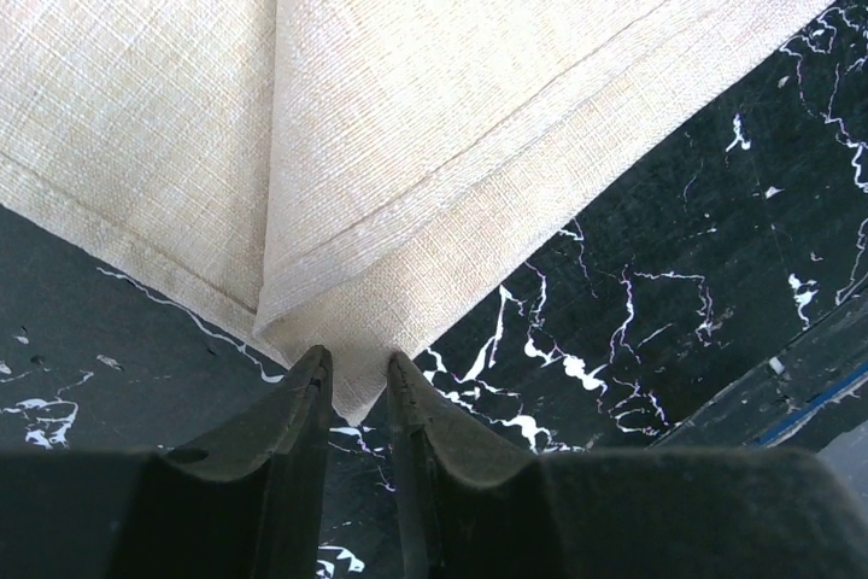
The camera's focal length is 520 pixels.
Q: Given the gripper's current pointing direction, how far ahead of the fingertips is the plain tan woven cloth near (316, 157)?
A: approx. 2.4 centimetres
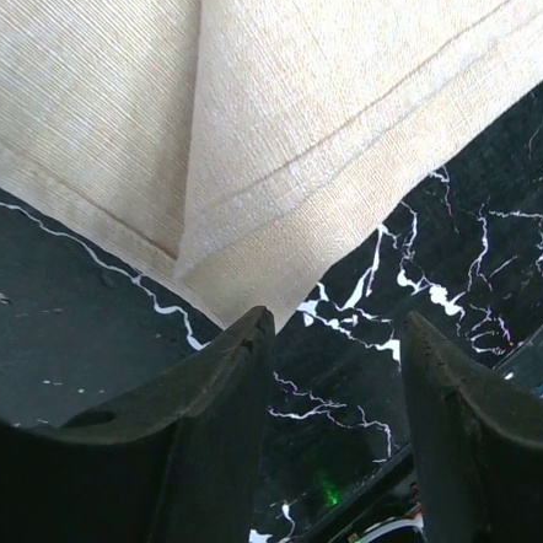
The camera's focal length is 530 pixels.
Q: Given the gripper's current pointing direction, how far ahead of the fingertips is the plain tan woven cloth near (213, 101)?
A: approx. 3.5 centimetres
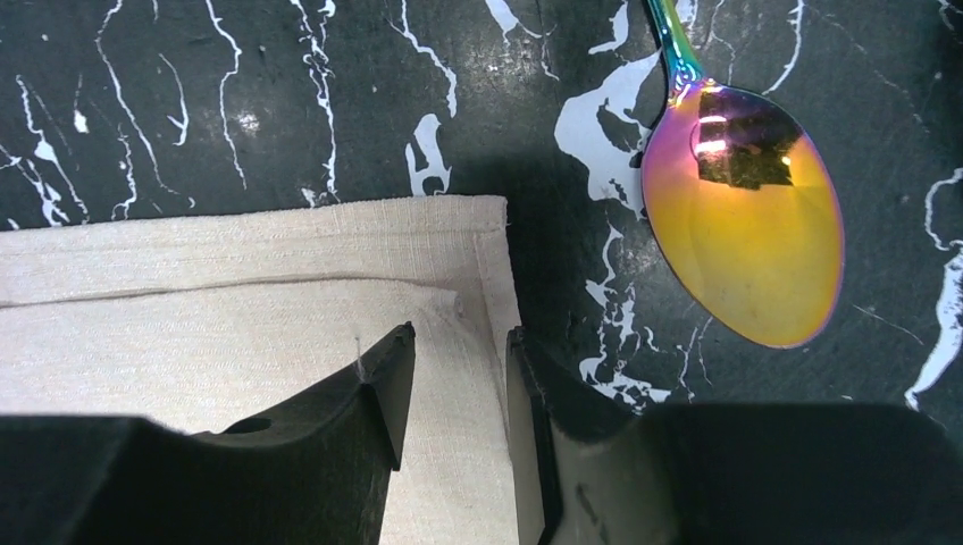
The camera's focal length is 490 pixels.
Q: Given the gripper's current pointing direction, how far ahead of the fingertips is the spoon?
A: approx. 0.8 centimetres
